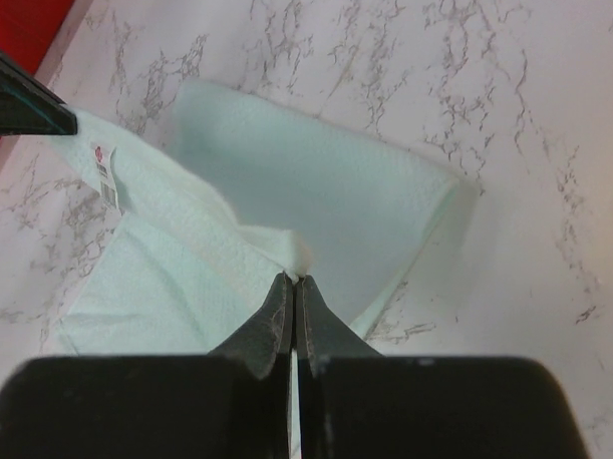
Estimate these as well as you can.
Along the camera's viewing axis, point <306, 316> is 102 mm out.
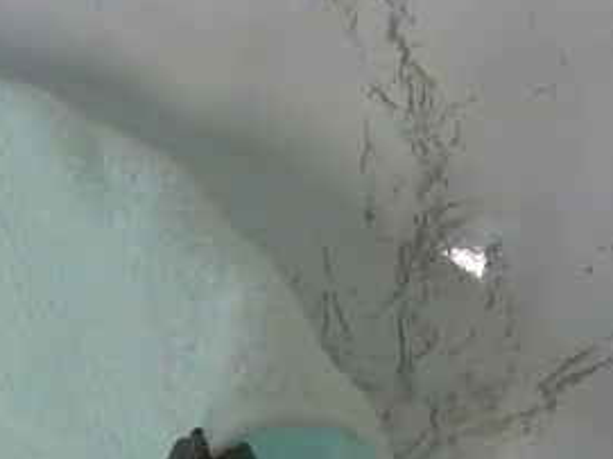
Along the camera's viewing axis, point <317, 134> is 200 mm out.
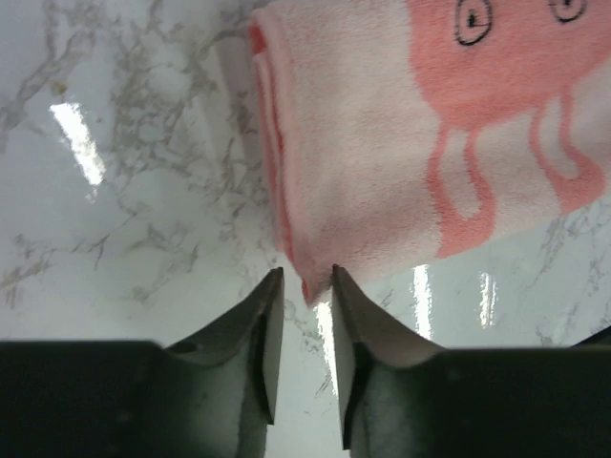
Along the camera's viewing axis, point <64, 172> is 142 mm out.
